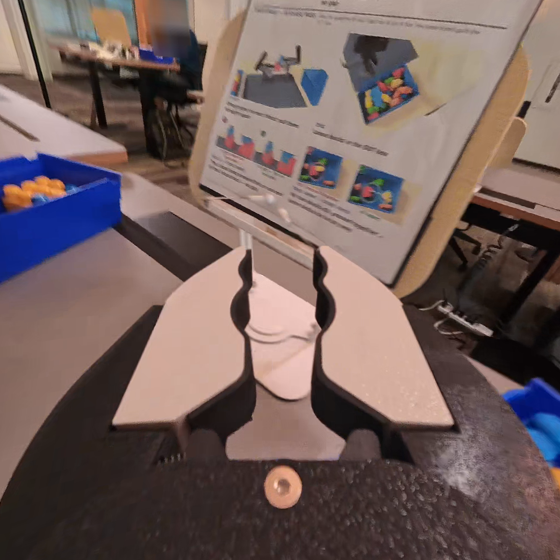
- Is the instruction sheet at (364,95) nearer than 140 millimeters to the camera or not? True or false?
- false
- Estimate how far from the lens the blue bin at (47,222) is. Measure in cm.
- It's 49.1 centimeters away.
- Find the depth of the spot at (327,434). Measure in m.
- The depth is 0.341 meters.
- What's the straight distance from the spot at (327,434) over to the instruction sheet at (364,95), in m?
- ~0.346 meters
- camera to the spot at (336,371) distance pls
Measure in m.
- 0.074 meters from the camera.
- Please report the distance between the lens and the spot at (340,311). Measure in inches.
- Roughly 3.6 inches from the viewpoint.
